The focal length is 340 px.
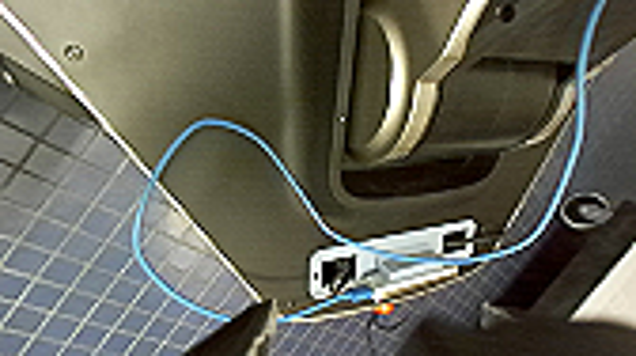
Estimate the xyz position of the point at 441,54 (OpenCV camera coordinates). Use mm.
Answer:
(73, -76, 194)

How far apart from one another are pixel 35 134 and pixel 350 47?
0.470m

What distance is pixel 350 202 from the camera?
0.296 meters

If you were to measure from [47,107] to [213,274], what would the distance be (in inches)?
15.36

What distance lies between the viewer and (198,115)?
24.9 centimetres

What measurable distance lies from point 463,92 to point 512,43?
4.1 cm

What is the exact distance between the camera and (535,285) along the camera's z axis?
51.23 inches

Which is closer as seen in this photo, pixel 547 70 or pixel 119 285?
pixel 547 70

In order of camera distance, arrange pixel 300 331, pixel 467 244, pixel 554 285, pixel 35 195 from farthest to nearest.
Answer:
pixel 554 285, pixel 300 331, pixel 35 195, pixel 467 244

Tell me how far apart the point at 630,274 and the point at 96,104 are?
1.340 meters

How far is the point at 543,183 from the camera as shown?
3.550 feet

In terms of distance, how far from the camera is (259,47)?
25.3 cm

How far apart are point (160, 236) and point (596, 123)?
130.9 cm

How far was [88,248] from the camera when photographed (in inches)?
21.85

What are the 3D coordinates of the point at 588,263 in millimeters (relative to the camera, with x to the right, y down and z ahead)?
(821, 227, 1002)

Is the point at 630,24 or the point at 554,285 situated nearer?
the point at 630,24

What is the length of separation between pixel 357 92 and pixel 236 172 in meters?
0.113

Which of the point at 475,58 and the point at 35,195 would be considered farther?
the point at 35,195

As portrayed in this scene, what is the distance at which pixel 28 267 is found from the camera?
0.526 meters

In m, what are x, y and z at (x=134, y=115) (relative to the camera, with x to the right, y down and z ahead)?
(-0.123, -0.049, 0.231)

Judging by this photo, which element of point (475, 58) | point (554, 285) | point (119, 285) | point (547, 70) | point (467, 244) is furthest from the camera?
point (554, 285)

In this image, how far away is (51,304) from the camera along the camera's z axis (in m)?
0.561

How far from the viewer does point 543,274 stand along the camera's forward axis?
1295mm
